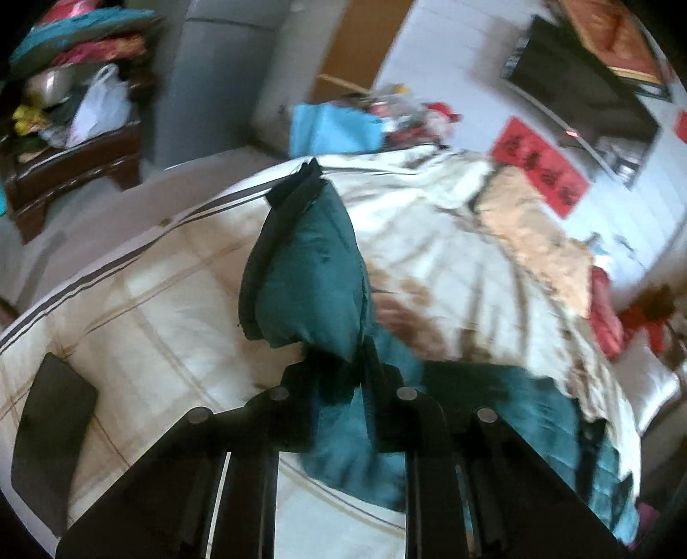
Has the spot at (409,166) got more than 0.6 m of space between it and the camera? Return JSON.
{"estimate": true}

How far away from the viewer does the spot at (141,296) sit? (in m) No need to be exact. Return JSON.
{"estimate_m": 0.21}

I want to know how far the spot at (408,283) is from the spot at (204,179). (in m) No need to be exact. Return JSON.
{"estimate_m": 1.23}

What's the distance from my viewpoint to the spot at (204,179)? (in m) No need to be exact. Return JSON.
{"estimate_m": 1.15}

Estimate depth: the spot at (300,62). (in m) No need to be exact. Return JSON.
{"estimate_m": 1.14}

